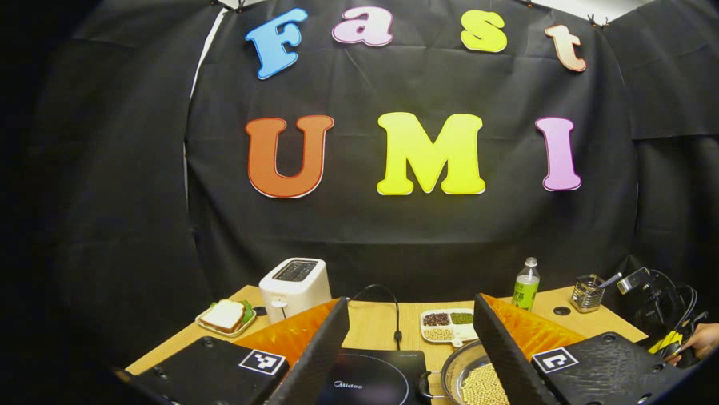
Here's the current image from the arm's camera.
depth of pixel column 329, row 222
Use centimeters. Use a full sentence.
The estimated depth of pixel column 329, row 222 from the camera is 79.4 cm.
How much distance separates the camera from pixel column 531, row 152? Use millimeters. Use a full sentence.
The estimated depth of pixel column 531, row 152 from the camera is 662 mm.
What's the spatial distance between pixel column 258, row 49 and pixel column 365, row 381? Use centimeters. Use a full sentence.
The distance separating pixel column 258, row 49 and pixel column 365, row 381 is roughly 116.3 cm.
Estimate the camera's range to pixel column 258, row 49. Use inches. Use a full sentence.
The z-distance from the camera to pixel column 258, row 49 is 30.4 in.
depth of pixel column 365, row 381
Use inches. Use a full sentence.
Pixel column 365, row 381 is at a depth of 12.9 in.
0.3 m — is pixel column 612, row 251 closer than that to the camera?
no
